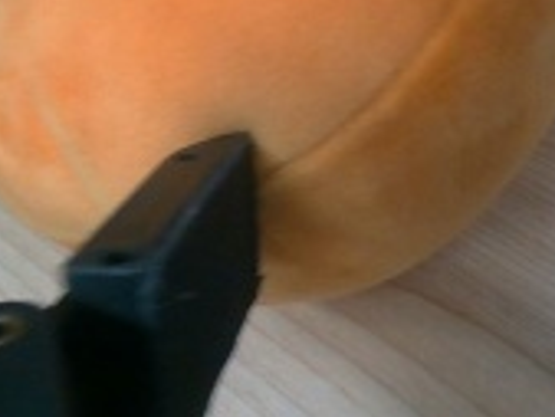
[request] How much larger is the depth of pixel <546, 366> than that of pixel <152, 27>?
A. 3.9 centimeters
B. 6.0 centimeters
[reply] B
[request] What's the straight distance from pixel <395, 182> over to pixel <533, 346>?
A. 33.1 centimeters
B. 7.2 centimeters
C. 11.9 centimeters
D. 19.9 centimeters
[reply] B
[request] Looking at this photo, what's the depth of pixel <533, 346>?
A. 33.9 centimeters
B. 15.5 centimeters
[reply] B
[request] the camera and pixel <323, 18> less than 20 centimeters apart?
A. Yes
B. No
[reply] A
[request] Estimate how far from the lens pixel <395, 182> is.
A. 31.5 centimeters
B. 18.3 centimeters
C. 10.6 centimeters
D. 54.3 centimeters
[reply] C
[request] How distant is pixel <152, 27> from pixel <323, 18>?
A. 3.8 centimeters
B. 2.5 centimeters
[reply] B
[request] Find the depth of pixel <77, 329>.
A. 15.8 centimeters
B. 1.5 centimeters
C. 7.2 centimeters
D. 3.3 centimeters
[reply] C
